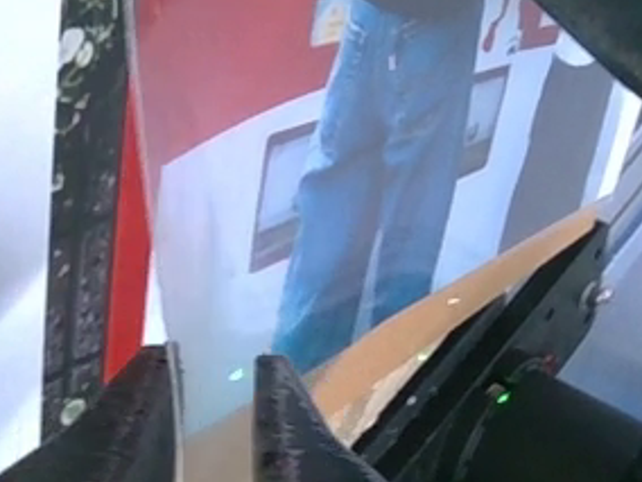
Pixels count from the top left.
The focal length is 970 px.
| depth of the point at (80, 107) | 15.1cm. |
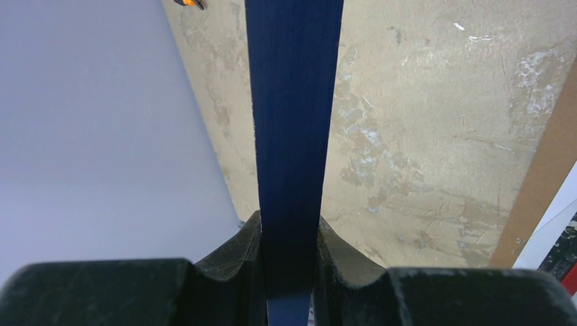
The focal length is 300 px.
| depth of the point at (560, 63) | 18.4cm. |
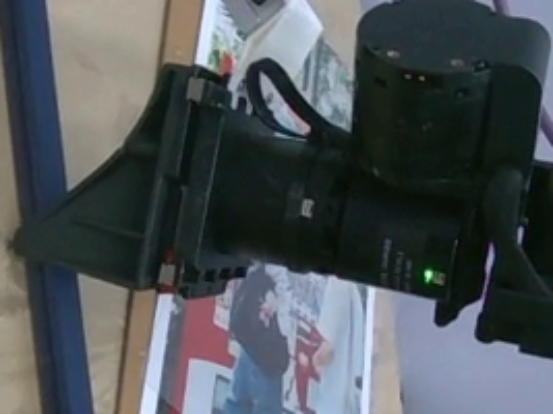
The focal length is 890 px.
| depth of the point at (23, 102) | 45.7cm. |
